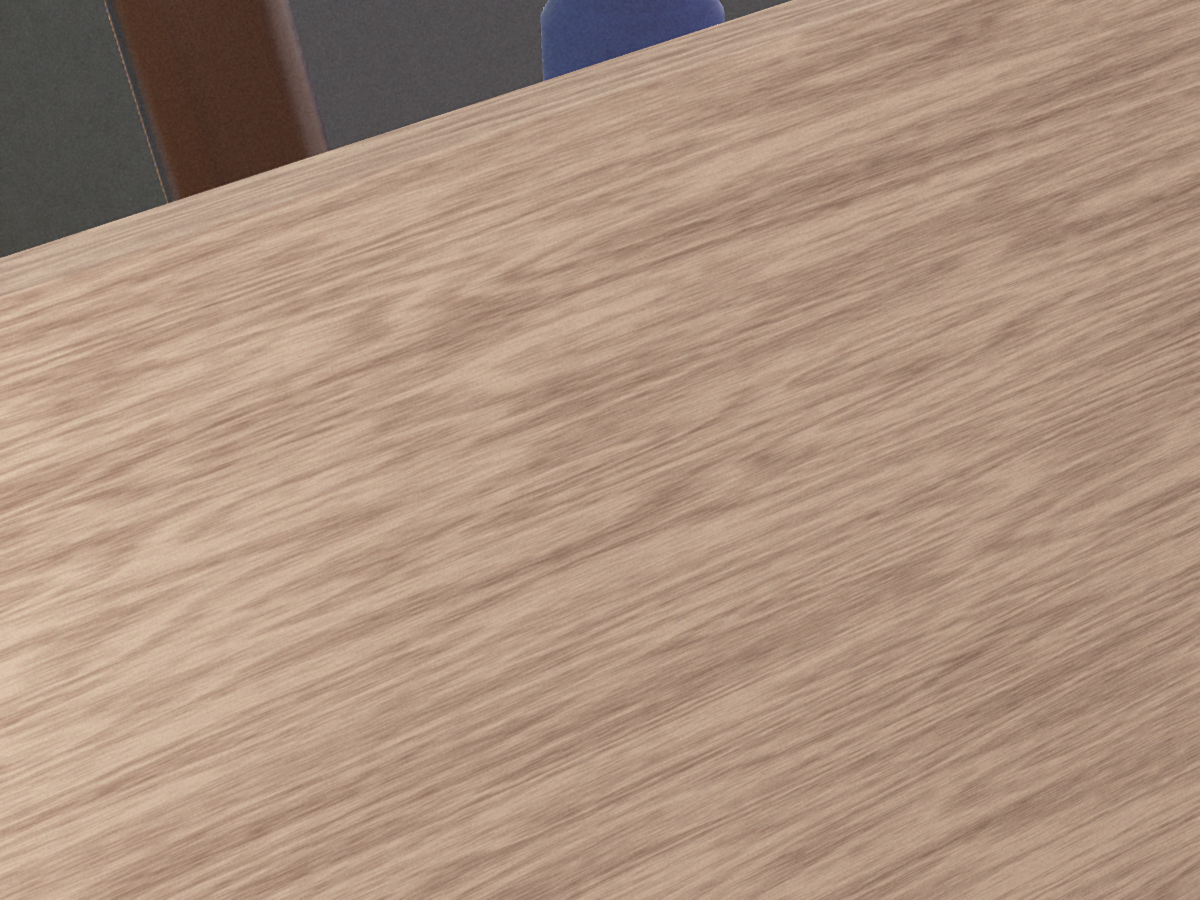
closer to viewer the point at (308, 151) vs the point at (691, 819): point at (691, 819)
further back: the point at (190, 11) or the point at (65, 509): point at (190, 11)
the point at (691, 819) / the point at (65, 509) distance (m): 0.3
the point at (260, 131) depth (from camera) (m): 1.3
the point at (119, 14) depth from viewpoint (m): 1.3
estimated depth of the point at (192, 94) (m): 1.3
